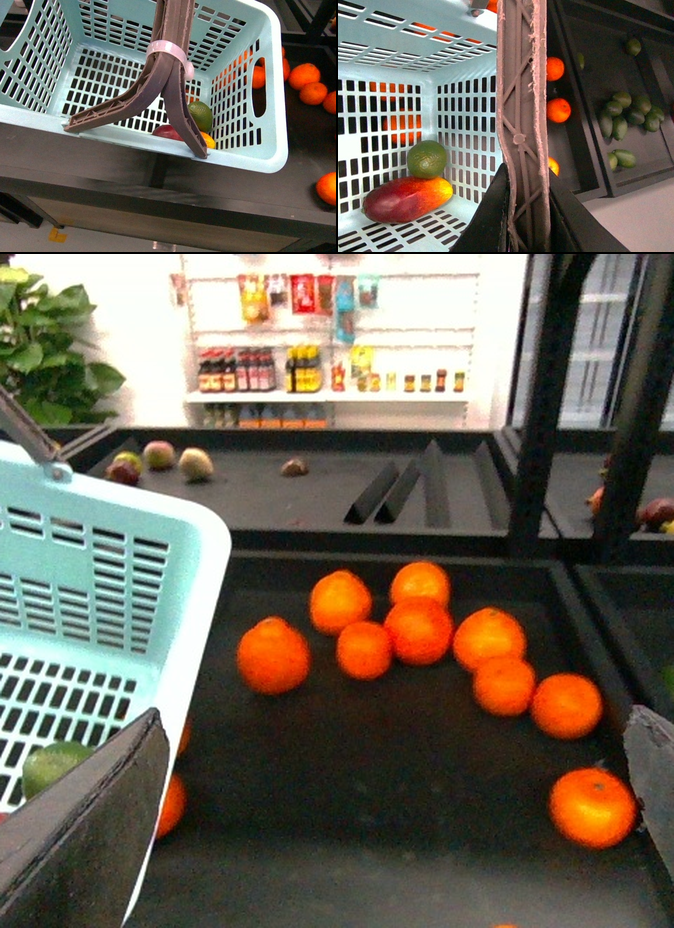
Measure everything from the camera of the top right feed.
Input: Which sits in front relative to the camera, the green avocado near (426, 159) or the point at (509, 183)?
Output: The point at (509, 183), by the look of it.
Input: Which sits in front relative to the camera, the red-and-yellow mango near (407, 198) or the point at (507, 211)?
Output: The point at (507, 211), by the look of it.
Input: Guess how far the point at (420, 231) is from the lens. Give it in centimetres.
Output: Roughly 28.6 centimetres from the viewpoint.
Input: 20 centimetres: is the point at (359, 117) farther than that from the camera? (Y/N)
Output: Y
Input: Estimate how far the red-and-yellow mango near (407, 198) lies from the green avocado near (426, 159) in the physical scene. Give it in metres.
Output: Around 0.056 metres.
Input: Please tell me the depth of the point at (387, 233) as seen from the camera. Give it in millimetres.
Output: Somewhere near 282 millimetres.
